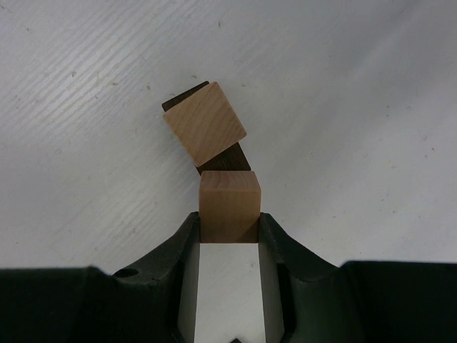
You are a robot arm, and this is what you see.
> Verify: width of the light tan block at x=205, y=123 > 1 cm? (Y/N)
Y.
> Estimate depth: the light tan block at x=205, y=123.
13.1 cm.
